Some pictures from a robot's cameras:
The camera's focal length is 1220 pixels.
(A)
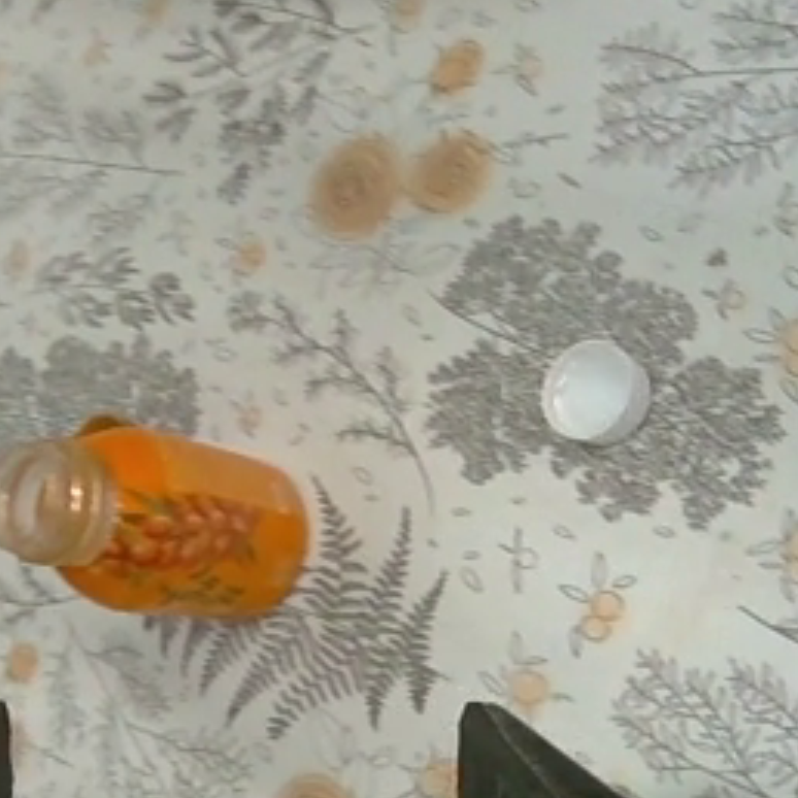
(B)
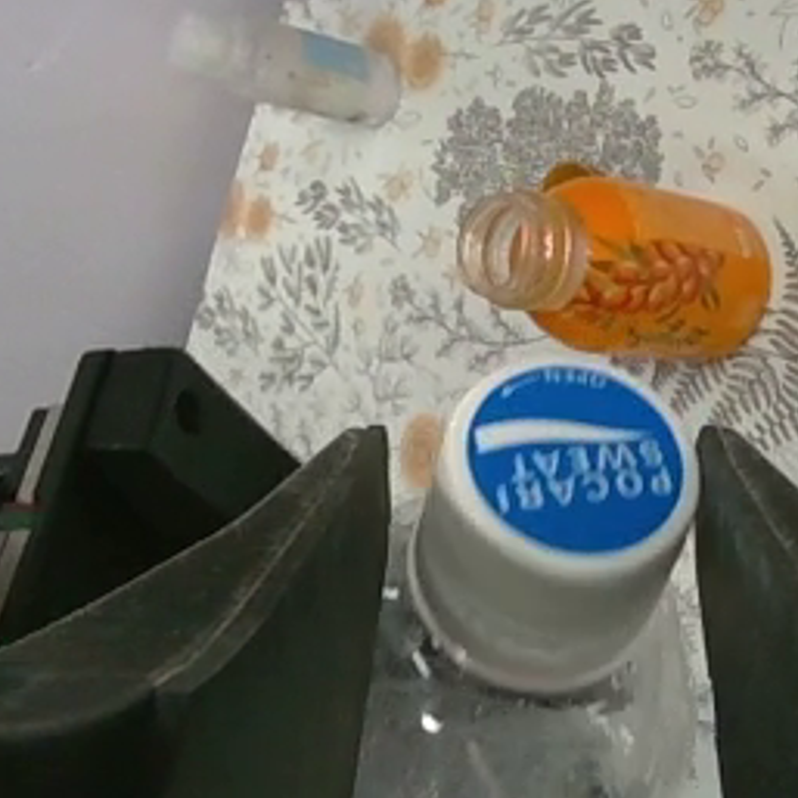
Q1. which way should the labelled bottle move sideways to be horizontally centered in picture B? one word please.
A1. left

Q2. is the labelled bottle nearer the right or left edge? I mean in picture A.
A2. left

